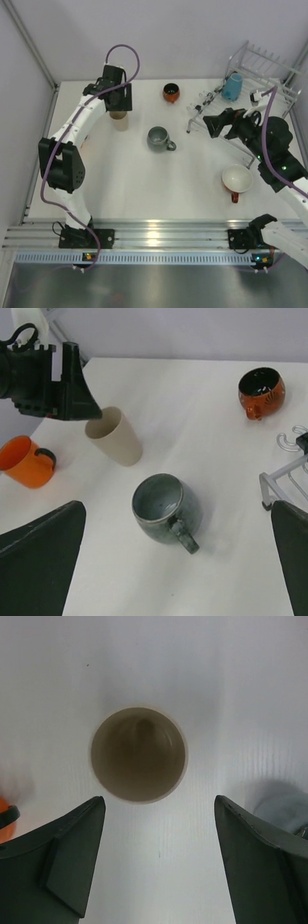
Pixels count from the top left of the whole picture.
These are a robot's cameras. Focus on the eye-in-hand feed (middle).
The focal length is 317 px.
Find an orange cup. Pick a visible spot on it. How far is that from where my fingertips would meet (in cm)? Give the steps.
Where the fingertips would meet: pixel (177, 506), depth ≈ 14.9 cm
Orange cup: pixel (22, 460), depth ≈ 61.9 cm
Forward = object depth - fingertip depth = 61.9 - 14.9 = 47.0 cm
Right of the fingertips ≈ -31.8 cm
Down from the fingertips ≈ -2.6 cm
Total distance = √(forward² + right² + down²) = √(47.0² + (-31.8)² + (-2.6)²) = 56.8 cm
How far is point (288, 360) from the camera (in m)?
0.639
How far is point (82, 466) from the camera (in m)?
0.676
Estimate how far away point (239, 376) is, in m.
0.662
